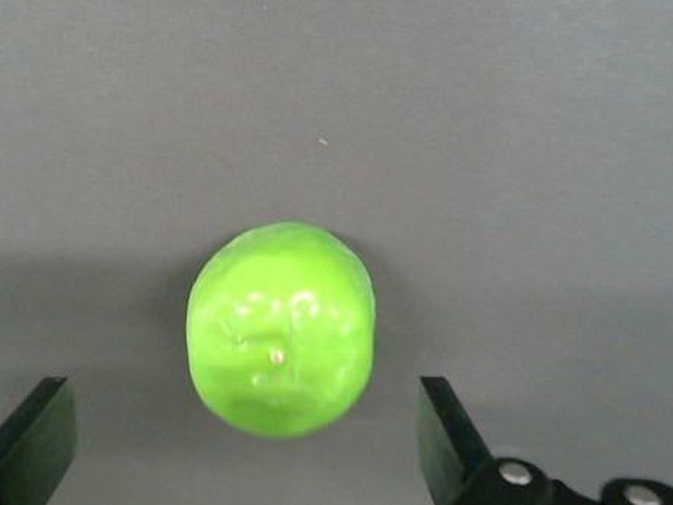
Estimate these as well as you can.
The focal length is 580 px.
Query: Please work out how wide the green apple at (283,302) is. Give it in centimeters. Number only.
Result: 6.6
